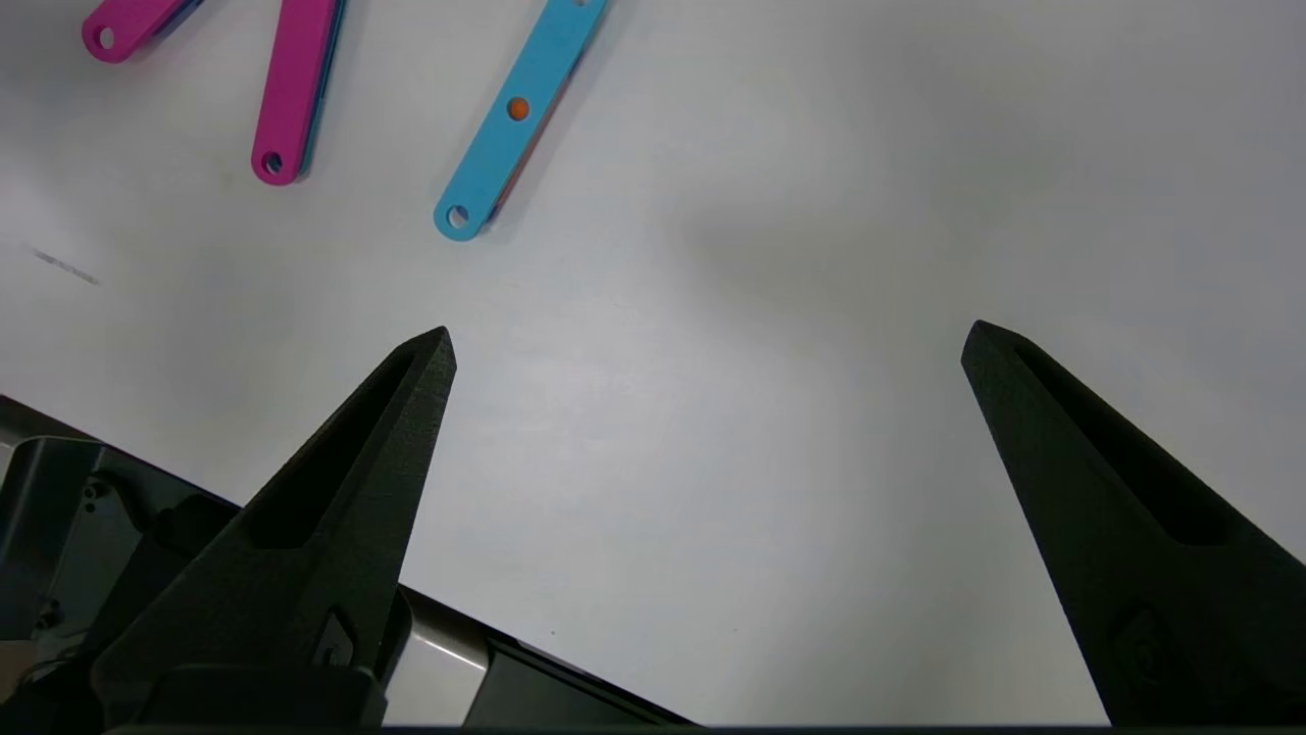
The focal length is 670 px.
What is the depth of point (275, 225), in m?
0.296
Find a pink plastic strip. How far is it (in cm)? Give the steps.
Location: (292, 115)
Edge pixels: (266, 82), (317, 95)
Size in pixels = sqrt((317 - 266)**2 + (95 - 82)**2) = 53 px
Actual size ~ 2.2 cm
Depth = focal length * actual size / size in pixels = 670 * 2.2 / 53 = 27.8 cm
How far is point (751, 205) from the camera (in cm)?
27.8
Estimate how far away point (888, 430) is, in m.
0.289
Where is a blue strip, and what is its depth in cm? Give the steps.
Location: (505, 154)
Edge pixels: (494, 100), (540, 126)
Size in pixels = sqrt((540 - 494)**2 + (126 - 100)**2) = 53 px
Actual size ~ 2.1 cm
Depth = focal length * actual size / size in pixels = 670 * 2.1 / 53 = 26.5 cm
